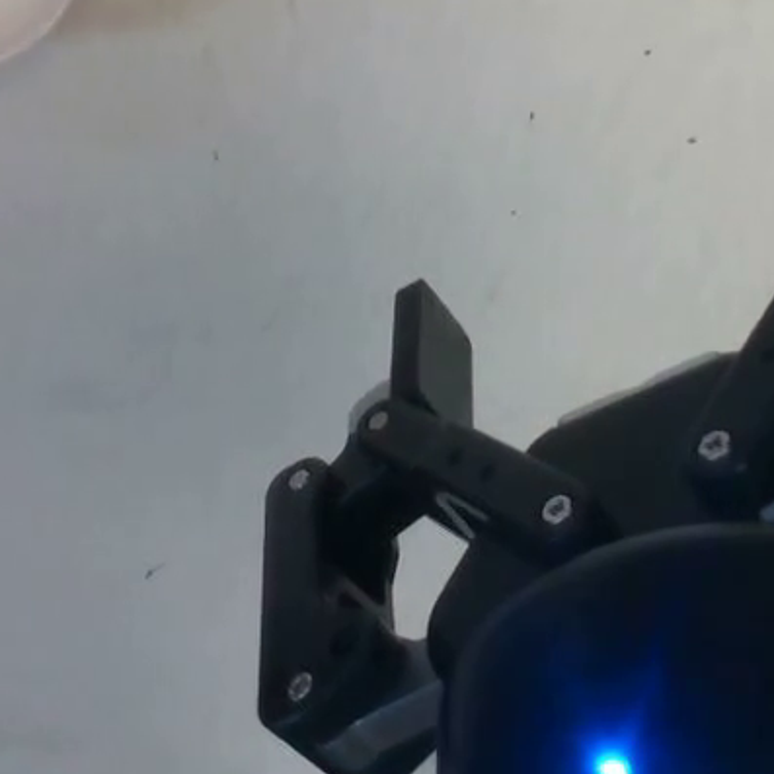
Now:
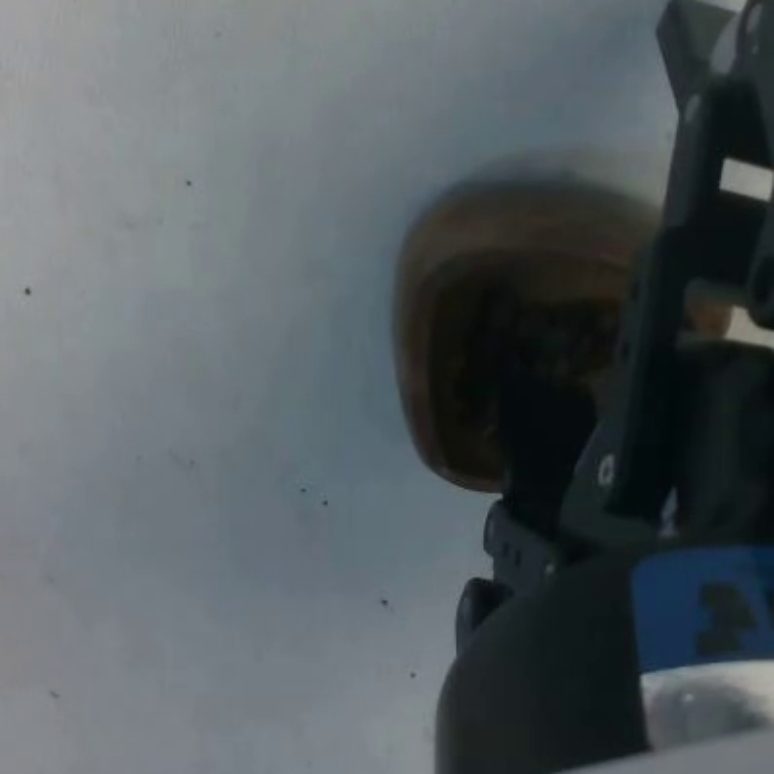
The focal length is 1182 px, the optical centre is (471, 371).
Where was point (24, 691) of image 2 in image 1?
[192, 142]
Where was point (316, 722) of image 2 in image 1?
[412, 253]
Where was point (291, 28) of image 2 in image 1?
out of view
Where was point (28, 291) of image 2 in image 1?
out of view
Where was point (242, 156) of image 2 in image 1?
out of view
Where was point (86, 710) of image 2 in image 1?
[231, 184]
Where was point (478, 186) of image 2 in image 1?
out of view
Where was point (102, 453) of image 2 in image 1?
out of view
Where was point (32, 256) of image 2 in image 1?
out of view
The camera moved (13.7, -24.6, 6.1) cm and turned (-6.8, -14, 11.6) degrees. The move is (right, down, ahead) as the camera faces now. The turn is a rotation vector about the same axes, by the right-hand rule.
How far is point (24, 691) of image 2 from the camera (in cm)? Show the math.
Same point in image 1: (192, 142)
Lens distortion: small
Corrected for the turn = (192, 142) rotated by (6.8, 14, -11.6) degrees = (427, 35)
Shift in y = 35 − 691 = -656 px
Pixels from centre = 35 − 371 = -336 px
Depth = (focal length × move down − pixels from centre × move ahead) / shift = (1182 × (-24.6) − (-336) × 6.1) / (-656) = (-29077.2 − (-2049.6)) / (-656) = -27027.6 / (-656) = 41.2 cm
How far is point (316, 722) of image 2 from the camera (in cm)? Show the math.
Same point in image 1: (412, 253)
Lens distortion: small
Corrected for the turn = (412, 253) rotated by (6.8, 14, -11.6) degrees = (666, 91)
Shift in y = 91 − 722 = -631 px
Pixels from centre = 91 − 371 = -280 px
Depth = (focal length × move down − pixels from centre × move ahead) / shift = (1182 × (-24.6) − (-280) × 6.1) / (-631) = (-29077.2 − (-1708)) / (-631) = -27369.2 / (-631) = 43.4 cm
